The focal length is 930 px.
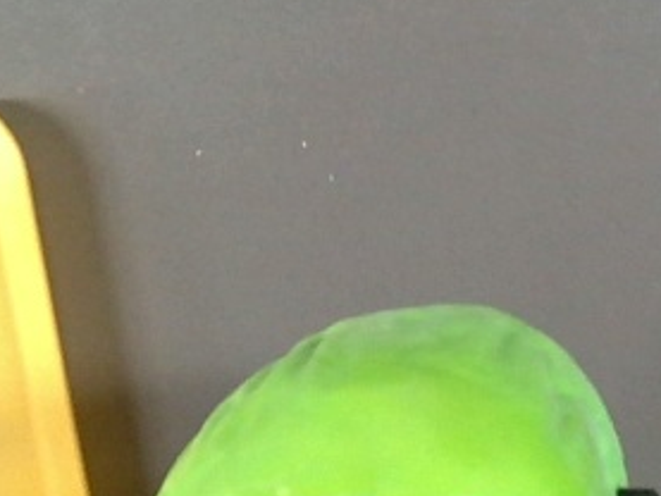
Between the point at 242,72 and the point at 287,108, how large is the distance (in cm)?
2.3

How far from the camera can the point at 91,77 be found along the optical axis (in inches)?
15.10

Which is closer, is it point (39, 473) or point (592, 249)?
point (592, 249)

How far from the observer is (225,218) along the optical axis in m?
0.385

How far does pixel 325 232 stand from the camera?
38.1 centimetres

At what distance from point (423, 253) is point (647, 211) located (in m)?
0.093

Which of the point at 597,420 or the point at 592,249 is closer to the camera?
the point at 597,420

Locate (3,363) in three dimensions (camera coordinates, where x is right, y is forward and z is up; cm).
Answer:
(-13.3, 40.5, -4.7)

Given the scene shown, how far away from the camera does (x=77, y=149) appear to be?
389mm

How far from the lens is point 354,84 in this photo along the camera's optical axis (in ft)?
1.216

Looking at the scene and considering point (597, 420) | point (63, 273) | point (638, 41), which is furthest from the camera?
point (63, 273)

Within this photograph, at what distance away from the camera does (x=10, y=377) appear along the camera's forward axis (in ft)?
1.329

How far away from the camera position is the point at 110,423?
1.329 feet

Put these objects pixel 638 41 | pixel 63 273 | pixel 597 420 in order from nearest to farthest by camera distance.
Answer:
pixel 597 420, pixel 638 41, pixel 63 273

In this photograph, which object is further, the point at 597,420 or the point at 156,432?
the point at 156,432

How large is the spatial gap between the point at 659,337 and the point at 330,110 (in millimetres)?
164

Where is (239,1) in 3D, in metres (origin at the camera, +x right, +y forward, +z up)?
(-0.035, 0.371, 0.098)

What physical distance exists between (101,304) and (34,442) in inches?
2.59

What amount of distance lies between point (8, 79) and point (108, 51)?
4.2cm

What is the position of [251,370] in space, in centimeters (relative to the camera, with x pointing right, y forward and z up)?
(-3.1, 39.4, -5.1)

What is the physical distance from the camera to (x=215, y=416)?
139 mm

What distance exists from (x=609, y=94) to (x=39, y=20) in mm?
230

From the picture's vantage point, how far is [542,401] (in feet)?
0.437
